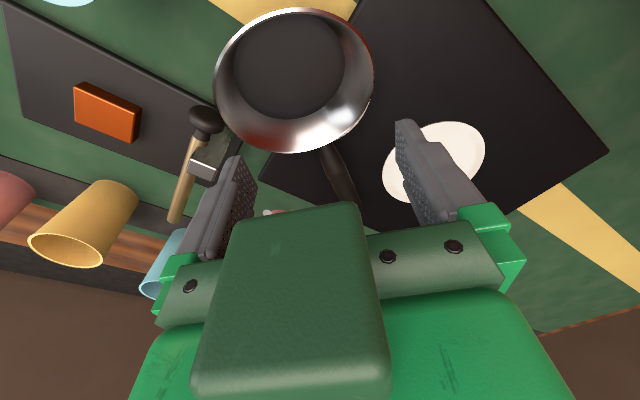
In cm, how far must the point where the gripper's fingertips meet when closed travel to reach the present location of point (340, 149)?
10.3

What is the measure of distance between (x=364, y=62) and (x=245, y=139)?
10.4cm

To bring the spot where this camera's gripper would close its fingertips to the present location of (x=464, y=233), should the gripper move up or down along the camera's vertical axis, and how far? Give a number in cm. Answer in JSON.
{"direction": "down", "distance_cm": 3.7}

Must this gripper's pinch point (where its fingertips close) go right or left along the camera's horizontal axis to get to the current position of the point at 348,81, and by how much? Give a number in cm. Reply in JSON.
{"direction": "right", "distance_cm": 2.3}

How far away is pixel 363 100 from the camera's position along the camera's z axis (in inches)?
7.41

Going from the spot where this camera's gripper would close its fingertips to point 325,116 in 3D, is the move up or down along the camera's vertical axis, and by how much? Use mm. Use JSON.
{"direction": "up", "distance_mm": 47}

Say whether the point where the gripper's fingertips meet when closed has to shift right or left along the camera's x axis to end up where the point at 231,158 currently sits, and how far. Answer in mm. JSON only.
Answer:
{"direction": "left", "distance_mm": 55}

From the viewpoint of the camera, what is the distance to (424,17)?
0.587ft

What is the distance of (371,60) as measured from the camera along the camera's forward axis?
15.7 centimetres

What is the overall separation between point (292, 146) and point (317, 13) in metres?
0.106

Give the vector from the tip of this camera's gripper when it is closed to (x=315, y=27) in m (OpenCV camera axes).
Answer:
(-0.003, -0.086, 0.003)

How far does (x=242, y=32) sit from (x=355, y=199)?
191 mm

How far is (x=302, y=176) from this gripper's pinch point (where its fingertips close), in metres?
0.122

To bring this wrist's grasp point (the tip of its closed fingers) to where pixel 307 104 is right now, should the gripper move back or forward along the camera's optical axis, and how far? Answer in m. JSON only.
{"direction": "forward", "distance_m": 0.055}

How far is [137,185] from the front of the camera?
0.290 metres

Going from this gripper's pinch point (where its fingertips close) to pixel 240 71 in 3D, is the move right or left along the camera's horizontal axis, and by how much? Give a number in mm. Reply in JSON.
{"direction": "left", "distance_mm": 57}

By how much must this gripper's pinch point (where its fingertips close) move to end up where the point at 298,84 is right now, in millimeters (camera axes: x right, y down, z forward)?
(-17, -64, 36)

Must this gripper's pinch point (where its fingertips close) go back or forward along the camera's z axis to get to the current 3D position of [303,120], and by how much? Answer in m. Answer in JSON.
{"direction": "forward", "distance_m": 0.066}

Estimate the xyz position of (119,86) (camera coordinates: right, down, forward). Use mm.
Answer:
(-170, -96, 204)

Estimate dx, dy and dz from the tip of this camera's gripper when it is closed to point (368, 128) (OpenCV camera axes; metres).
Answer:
(0.048, -0.043, 0.083)
